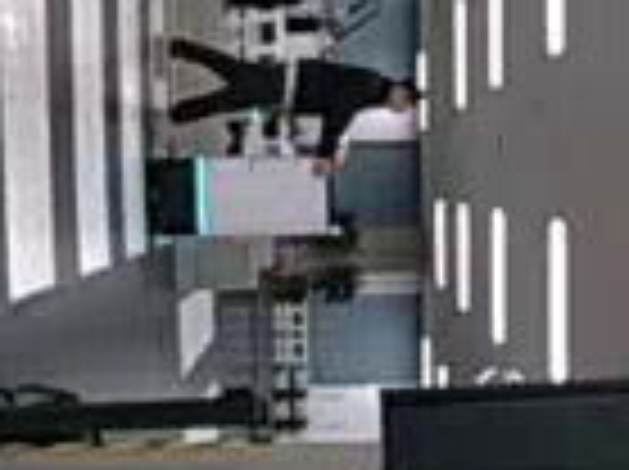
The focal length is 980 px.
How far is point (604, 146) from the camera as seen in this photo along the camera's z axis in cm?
571.8

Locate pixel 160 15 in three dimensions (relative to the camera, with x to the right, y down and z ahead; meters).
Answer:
(-0.992, -1.434, 6.455)

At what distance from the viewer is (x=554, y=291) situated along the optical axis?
6.764 meters

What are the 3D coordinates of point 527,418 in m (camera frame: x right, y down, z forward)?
(0.388, 0.333, 1.760)

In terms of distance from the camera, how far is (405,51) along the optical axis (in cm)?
1194.1

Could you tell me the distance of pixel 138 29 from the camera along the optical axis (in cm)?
562.7

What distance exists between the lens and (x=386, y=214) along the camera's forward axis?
11.663 m

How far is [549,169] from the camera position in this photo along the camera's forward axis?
709.2cm

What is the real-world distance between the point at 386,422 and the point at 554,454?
30.4 cm

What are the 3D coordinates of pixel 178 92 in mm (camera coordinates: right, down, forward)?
(-971, -1035, 7173)

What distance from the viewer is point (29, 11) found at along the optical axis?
11.872 ft

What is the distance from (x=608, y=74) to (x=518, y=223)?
2.537m

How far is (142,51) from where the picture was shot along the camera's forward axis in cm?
582.8

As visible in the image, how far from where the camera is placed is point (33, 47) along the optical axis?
365.5 cm

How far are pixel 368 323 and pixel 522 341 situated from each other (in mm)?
4266
